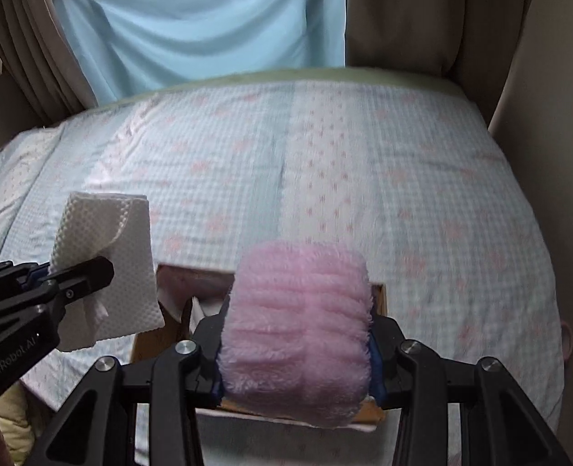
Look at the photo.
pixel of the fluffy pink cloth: column 297, row 331
